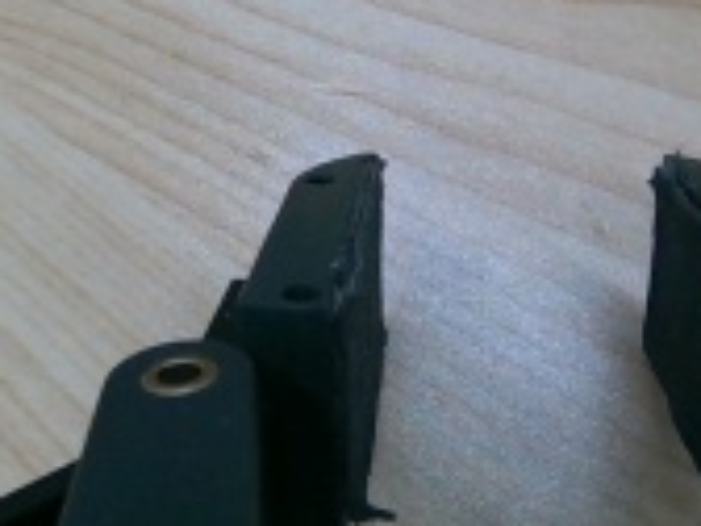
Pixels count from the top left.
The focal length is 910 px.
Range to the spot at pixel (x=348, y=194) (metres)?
0.09
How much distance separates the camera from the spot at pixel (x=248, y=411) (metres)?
0.07
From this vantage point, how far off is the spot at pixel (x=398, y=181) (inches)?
5
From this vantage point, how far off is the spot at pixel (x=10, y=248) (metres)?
0.12
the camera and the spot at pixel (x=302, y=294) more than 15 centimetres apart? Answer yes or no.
No
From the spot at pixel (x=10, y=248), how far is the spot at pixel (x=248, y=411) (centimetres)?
7
